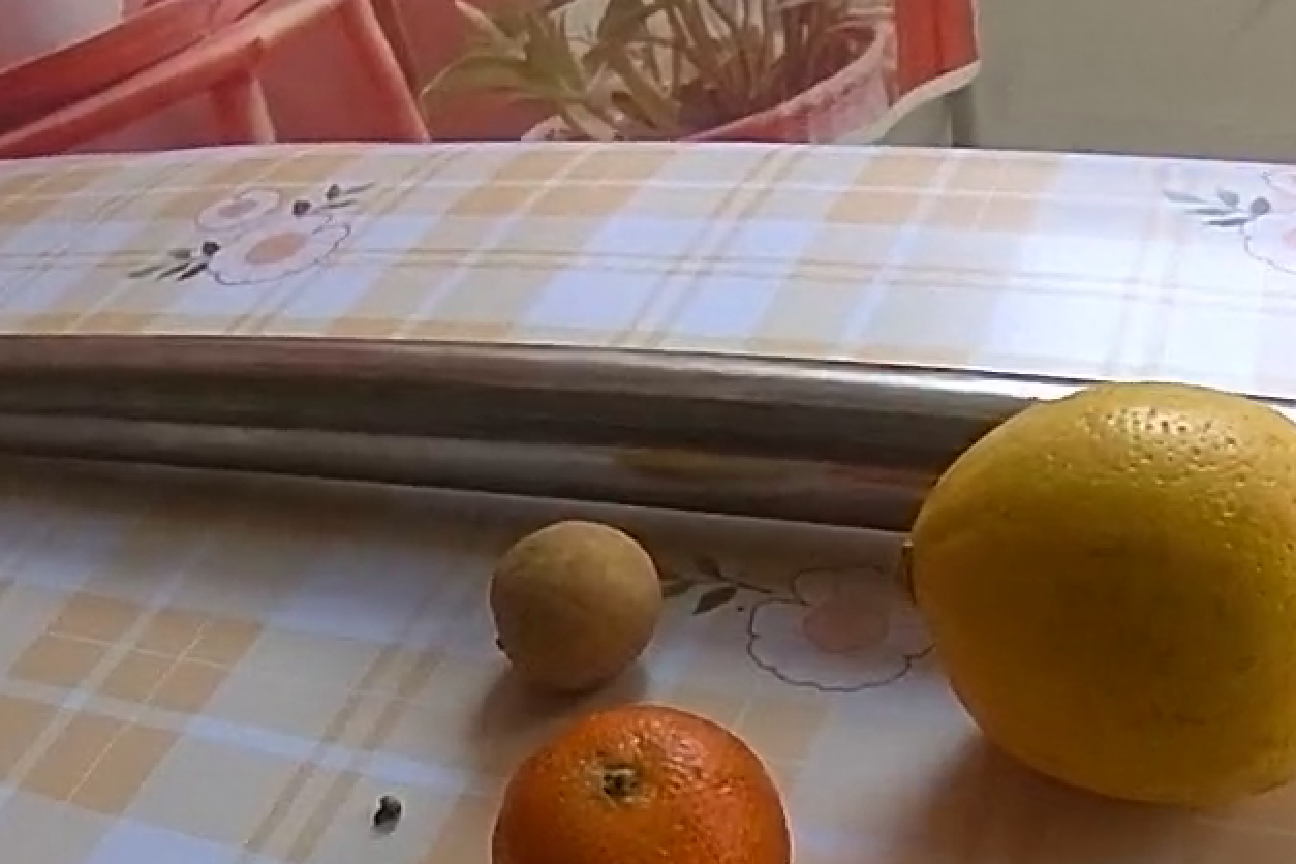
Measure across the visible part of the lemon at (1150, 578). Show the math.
Physical size ≈ 5.7 cm
Endpoints: (1090, 386), (1222, 806)
Size in the image = √((1222 − 1090)² + (806 − 386)²) = 440 px
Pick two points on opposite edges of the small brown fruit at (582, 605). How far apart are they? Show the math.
Physical size ≈ 2.8 cm
Endpoints: (492, 628), (662, 585)
Size in the image = √((662 − 492)² + (628 − 585)²) = 175 px
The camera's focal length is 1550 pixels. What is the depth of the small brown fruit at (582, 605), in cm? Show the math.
Depth = focal length × physical size ÷ size in the image = 1550 × 2.8 ÷ 175 = 24.8 cm
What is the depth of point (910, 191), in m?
0.37
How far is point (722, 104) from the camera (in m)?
1.01
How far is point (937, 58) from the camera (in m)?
1.14
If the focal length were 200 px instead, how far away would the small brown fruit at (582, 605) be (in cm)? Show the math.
Depth = focal length × physical size ÷ size in the image = 200 × 2.8 ÷ 175 = 3.2 cm
